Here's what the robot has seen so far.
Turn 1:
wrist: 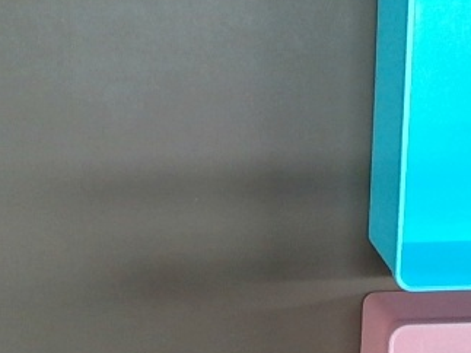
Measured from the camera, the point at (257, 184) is 20.7 inches away.
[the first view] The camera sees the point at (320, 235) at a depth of 21.2 inches.
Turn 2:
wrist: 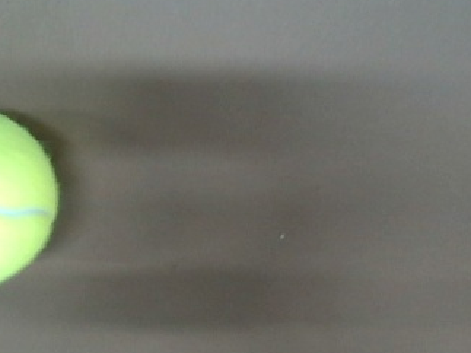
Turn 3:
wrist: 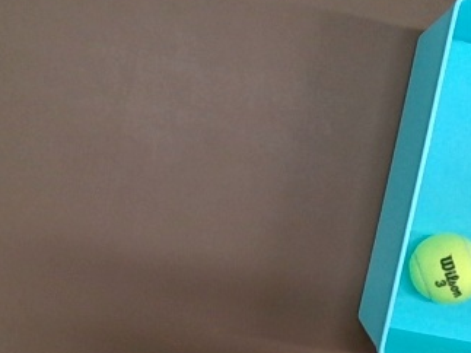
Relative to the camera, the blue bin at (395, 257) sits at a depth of 19.3 inches.
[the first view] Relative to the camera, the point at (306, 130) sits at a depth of 20.5 inches.
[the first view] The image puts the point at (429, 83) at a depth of 20.5 inches.
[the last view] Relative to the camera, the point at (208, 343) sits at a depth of 22.3 inches.
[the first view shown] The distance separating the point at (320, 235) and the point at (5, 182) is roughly 11.6 inches.
